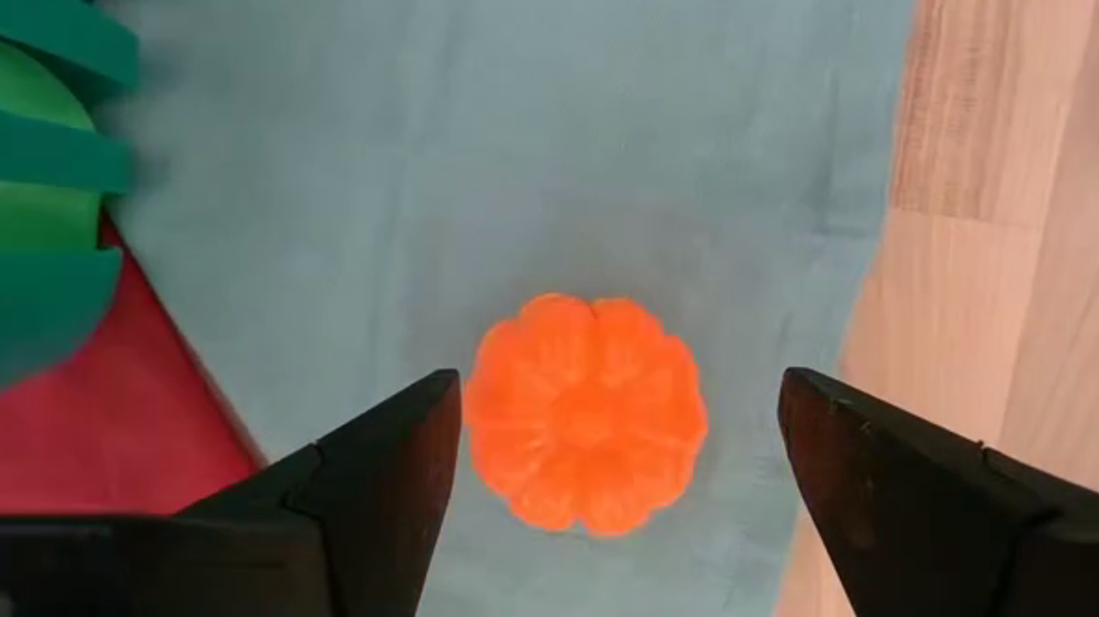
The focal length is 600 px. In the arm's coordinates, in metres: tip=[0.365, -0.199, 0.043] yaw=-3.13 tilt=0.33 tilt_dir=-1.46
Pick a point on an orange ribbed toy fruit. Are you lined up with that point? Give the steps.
Orange ribbed toy fruit: at (586, 415)
Going straight down, the gripper lands at: (603, 388)
Offset right in the picture: about -0.003 m
Offset up in the picture: about -0.005 m
Picture right, in the arm's axes = (cos(yaw), sin(yaw)) = (cos(-3.13), sin(-3.13)) = (-1.000, -0.012)
Picture up, in the arm's axes = (-sin(yaw), cos(yaw)) = (0.012, -1.000)
Move = offset right * picture right + offset up * picture up = -0.003 * (-1.000, -0.012) + (-0.005) * (0.012, -1.000) = (0.003, 0.005) m
Goal = tip + move = (0.365, -0.199) + (0.003, 0.005) = (0.368, -0.194) m
Distance to move = sqrt(0.003^2 + 0.005^2) = 0.006 m
Lined up (within 0.02 m)? 0.006 < 0.02, so yes
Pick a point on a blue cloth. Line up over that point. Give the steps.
Blue cloth: at (564, 136)
Going straight down, the gripper lands at: (603, 388)
Offset right in the picture: about -0.008 m
Offset up in the picture: about 0.057 m
Picture right, in the arm's axes = (cos(yaw), sin(yaw)) = (cos(-3.13), sin(-3.13)) = (-1.000, -0.012)
Picture up, in the arm's axes = (-sin(yaw), cos(yaw)) = (0.012, -1.000)
Move = offset right * picture right + offset up * picture up = -0.008 * (-1.000, -0.012) + 0.057 * (0.012, -1.000) = (0.009, -0.057) m
Goal = tip + move = (0.365, -0.199) + (0.009, -0.057) = (0.374, -0.256) m
Distance to move = sqrt(0.009^2 + (-0.057)^2) = 0.058 m
Lined up already (within 0.02 m)? 0.058 >= 0.02, so no
